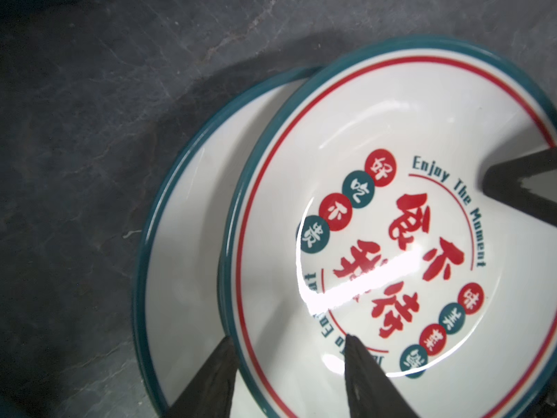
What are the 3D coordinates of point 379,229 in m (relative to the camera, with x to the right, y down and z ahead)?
(0.055, 0.011, 0.124)

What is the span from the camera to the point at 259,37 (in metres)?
0.135

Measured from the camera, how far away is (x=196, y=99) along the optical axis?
0.127m

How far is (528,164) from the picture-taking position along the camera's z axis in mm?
111

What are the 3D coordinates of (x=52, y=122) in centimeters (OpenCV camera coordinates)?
(-10.2, -3.7, 11.2)

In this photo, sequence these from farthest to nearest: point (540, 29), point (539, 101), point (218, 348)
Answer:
point (540, 29)
point (539, 101)
point (218, 348)

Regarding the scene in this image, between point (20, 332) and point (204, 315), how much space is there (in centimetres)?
8.4

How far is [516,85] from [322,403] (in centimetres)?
17.6

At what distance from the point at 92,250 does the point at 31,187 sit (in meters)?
0.035

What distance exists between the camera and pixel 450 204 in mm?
126

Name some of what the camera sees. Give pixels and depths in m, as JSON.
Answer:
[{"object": "top plate", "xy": [394, 126], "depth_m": 0.116}]

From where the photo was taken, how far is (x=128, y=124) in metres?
0.120

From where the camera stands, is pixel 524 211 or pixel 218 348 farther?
pixel 524 211

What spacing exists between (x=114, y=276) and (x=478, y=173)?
7.80 inches

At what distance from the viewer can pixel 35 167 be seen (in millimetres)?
111

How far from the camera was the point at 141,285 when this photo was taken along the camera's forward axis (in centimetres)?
9.9

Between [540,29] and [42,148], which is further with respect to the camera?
[540,29]

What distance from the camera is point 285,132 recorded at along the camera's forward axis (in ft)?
0.331
